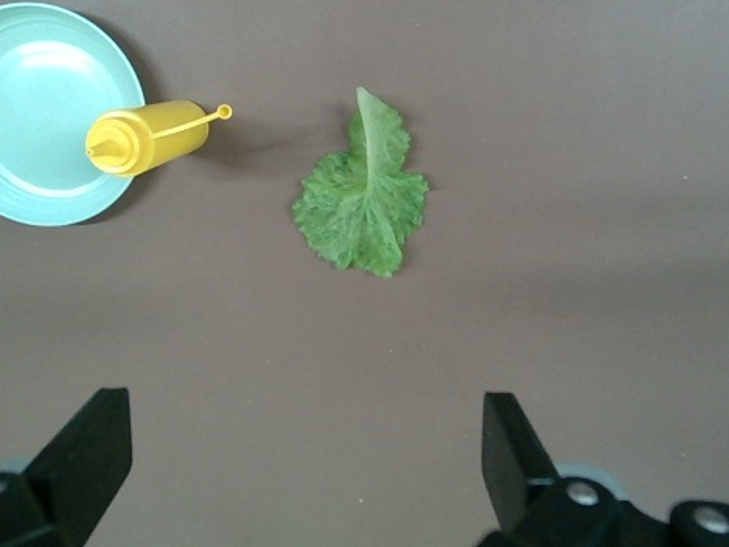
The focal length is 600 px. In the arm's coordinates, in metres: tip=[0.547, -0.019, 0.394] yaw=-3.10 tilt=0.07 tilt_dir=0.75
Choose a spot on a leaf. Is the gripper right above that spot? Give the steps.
Leaf: pixel (359, 207)
Going straight down, the gripper lands at: (359, 184)
Error right in the picture ≈ 0.000 m
Error up in the picture ≈ -0.022 m
Picture right, in the arm's axes = (cos(yaw), sin(yaw)) = (cos(-3.10), sin(-3.10)) = (-0.999, -0.042)
Picture up, in the arm's axes = (-sin(yaw), cos(yaw)) = (0.042, -0.999)
Move = error right × picture right + error up × picture up = 0.000 × (-0.999, -0.042) + (-0.022) × (0.042, -0.999) = (-0.001, 0.022) m
Goal = tip + move = (0.547, -0.019) + (-0.001, 0.022) = (0.546, 0.003) m
Length of the move = √((-0.001)² + 0.022²) = 0.022 m
Lined up (within 0.02 m)? 0.022 ≥ 0.02, so no
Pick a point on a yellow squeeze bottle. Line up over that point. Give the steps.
Yellow squeeze bottle: pixel (128, 142)
Going straight down, the gripper lands at: (359, 184)
Error right in the picture ≈ -0.150 m
Error up in the picture ≈ 0.051 m
Picture right, in the arm's axes = (cos(yaw), sin(yaw)) = (cos(-3.10), sin(-3.10)) = (-0.999, -0.042)
Picture up, in the arm's axes = (-sin(yaw), cos(yaw)) = (0.042, -0.999)
Move = error right × picture right + error up × picture up = -0.150 × (-0.999, -0.042) + 0.051 × (0.042, -0.999) = (0.152, -0.045) m
Goal = tip + move = (0.547, -0.019) + (0.152, -0.045) = (0.699, -0.064) m
Length of the move = √(0.152² + (-0.045)²) = 0.159 m
Lined up before moving (within 0.02 m)? 0.159 ≥ 0.02, so no
